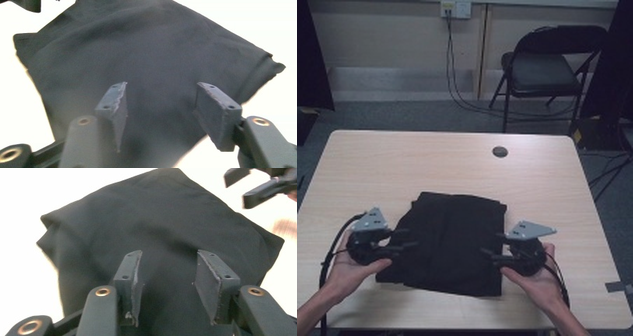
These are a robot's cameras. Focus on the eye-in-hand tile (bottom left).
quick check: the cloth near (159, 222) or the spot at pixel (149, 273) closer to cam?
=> Pretty sure it's the spot at pixel (149, 273).
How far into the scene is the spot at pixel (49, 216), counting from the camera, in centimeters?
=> The camera is 23.0 cm from the spot at pixel (49, 216).
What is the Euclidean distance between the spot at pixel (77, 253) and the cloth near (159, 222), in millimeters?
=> approx 122 mm
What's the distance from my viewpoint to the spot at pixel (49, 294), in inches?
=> Approximately 7.1 in.
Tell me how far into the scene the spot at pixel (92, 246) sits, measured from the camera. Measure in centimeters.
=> 20.4 cm, roughly.
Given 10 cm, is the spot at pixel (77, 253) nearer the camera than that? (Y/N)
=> N
